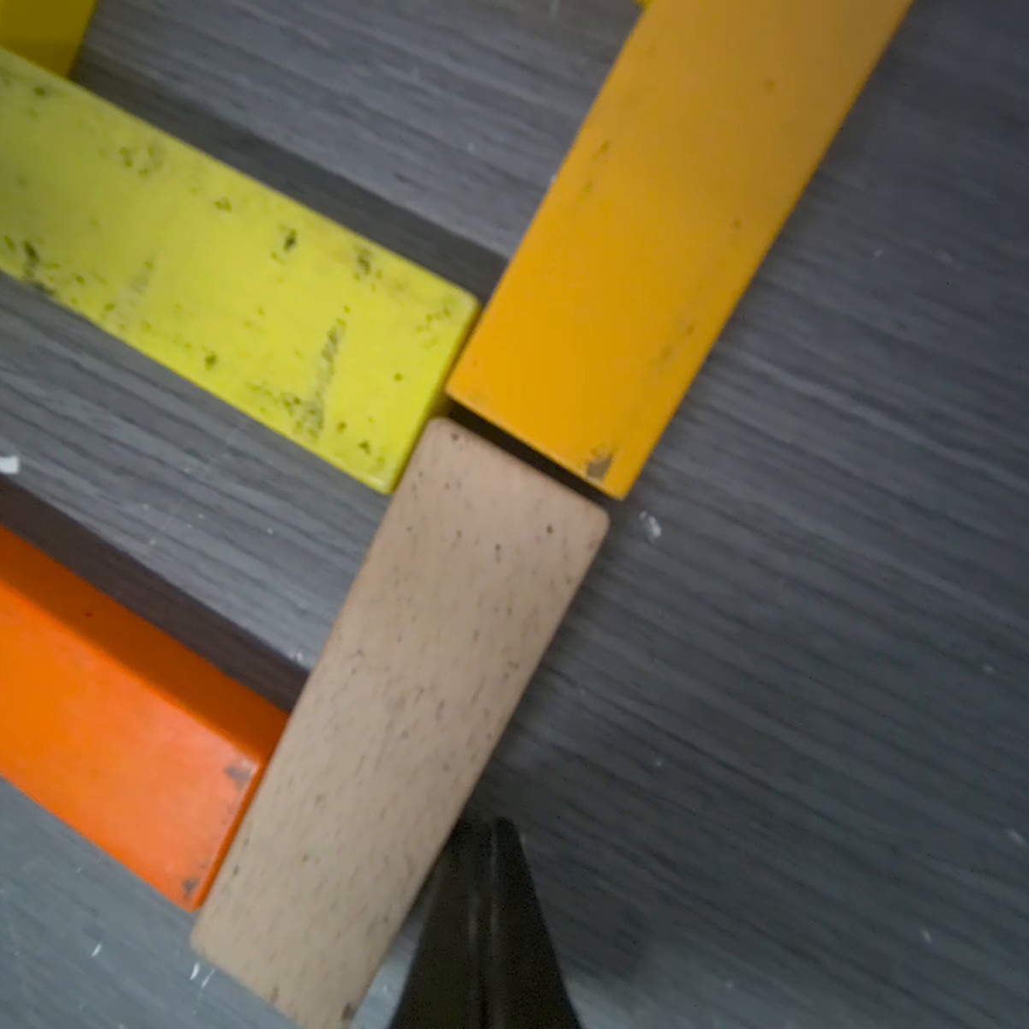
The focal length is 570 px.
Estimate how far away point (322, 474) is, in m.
0.10
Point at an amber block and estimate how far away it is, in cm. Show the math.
Location: (641, 241)
Endpoints: (576, 141), (768, 252)
Size in pixels = sqrt((768 - 576)^2 + (252 - 141)^2) = 222 px
Physical size ≈ 2.9 cm
Distance = focal length * physical size / size in pixels = 570 * 2.9 / 222 = 7.4 cm
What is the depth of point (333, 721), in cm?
8.6
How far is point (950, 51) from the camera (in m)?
0.08
